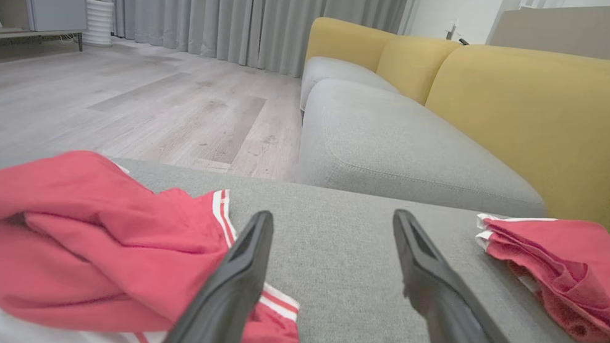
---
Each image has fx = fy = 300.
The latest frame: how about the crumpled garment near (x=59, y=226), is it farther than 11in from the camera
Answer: no
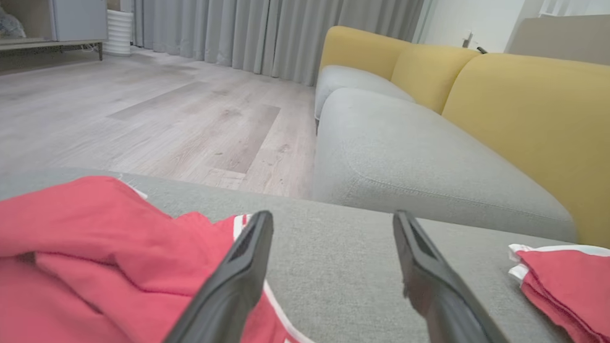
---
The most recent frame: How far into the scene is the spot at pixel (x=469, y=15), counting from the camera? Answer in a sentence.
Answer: The camera's distance to the spot at pixel (x=469, y=15) comes out to 81.9in.
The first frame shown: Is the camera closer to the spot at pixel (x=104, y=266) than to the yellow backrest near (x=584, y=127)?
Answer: yes
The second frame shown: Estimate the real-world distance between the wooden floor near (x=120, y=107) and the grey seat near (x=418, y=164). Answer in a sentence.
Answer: A straight line from the wooden floor near (x=120, y=107) to the grey seat near (x=418, y=164) would be 61.8in long.
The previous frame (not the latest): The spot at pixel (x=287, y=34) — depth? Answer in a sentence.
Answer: The spot at pixel (x=287, y=34) appears at a camera distance of 132.8in.
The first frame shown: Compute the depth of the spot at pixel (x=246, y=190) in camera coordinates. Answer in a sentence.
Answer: The z-distance from the camera to the spot at pixel (x=246, y=190) is 13.9in.
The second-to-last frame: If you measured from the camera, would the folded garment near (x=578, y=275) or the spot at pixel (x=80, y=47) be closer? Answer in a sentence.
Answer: For the folded garment near (x=578, y=275) versus the spot at pixel (x=80, y=47), closer to the camera is the folded garment near (x=578, y=275).
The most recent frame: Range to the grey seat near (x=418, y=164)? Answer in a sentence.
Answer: The distance from the camera to the grey seat near (x=418, y=164) is 24.7in.
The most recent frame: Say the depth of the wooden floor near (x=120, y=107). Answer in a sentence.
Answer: The camera's distance to the wooden floor near (x=120, y=107) comes out to 64.0in.
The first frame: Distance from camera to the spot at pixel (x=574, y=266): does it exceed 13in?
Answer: no
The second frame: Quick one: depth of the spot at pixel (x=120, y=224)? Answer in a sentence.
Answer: Looking through the camera, the spot at pixel (x=120, y=224) is about 7.7in away.
